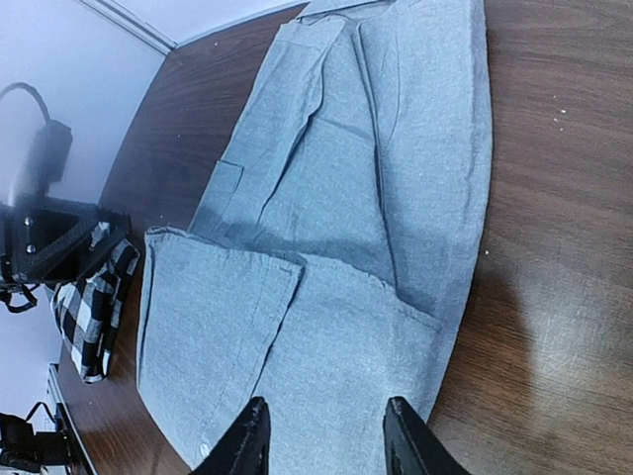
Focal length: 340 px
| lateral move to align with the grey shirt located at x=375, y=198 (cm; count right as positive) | 2.9 |
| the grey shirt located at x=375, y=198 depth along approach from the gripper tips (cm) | 12.1 |
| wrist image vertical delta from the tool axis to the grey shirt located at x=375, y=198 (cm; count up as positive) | 3.0 |
